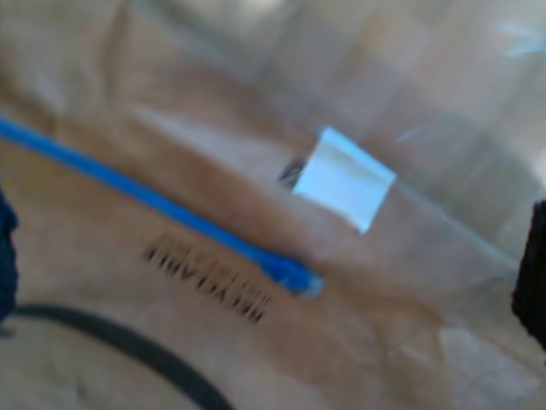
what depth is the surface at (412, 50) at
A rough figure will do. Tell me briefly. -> Roughly 35 centimeters.
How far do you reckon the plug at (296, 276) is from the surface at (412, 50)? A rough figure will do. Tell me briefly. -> Close to 17 centimeters.
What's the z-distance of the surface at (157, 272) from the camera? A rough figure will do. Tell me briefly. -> Roughly 36 centimeters.
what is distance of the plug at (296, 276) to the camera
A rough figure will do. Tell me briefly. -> Close to 36 centimeters.
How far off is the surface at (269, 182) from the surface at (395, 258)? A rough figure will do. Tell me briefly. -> That's roughly 11 centimeters.
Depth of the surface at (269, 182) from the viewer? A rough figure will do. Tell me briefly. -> Looks like 35 centimeters.
